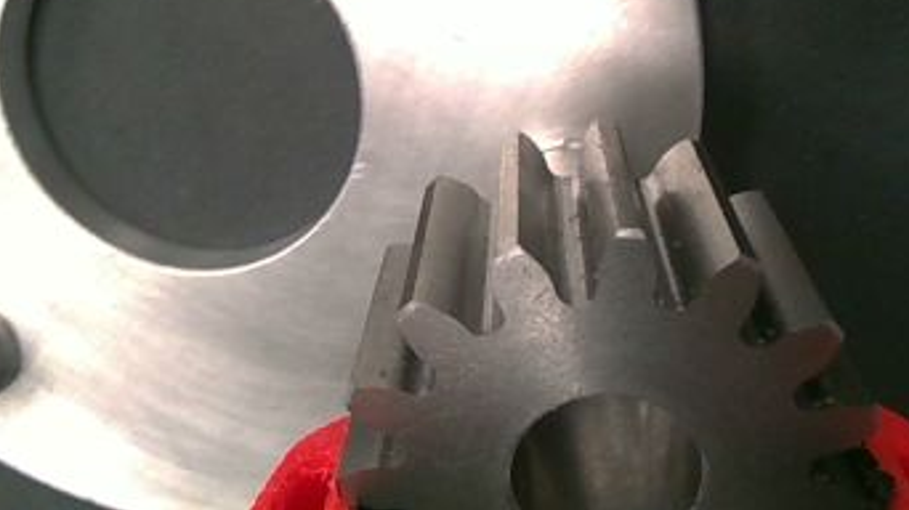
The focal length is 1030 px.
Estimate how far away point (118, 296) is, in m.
0.144
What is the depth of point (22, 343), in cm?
14.8
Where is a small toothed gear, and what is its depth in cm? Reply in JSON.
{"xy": [679, 359], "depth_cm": 7.5}
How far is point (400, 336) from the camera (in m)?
0.081
